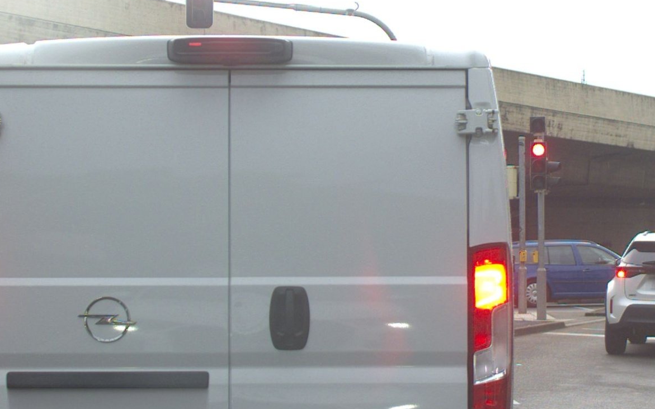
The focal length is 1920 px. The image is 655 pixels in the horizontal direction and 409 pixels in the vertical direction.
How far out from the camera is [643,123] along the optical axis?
197 feet

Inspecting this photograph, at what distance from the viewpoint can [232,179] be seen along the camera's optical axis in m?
6.68

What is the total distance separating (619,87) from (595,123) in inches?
79.0

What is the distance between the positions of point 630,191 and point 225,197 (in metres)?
64.6

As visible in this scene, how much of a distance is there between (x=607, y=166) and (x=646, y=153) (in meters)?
1.51

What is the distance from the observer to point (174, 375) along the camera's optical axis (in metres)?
6.67

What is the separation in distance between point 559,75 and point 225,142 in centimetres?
5026

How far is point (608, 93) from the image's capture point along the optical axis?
58.4m

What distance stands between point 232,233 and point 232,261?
10 centimetres

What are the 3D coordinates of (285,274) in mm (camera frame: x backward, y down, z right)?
(-6682, 243, -147)

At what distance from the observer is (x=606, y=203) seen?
7215cm

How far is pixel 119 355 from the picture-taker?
6647mm

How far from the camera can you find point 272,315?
6659 mm

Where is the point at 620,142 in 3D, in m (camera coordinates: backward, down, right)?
(-59.07, -1.92, 9.04)

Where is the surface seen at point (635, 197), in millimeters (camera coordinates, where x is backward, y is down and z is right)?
(-72103, -265, 11588)

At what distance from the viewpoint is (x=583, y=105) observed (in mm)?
57259

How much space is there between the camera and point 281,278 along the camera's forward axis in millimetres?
6676
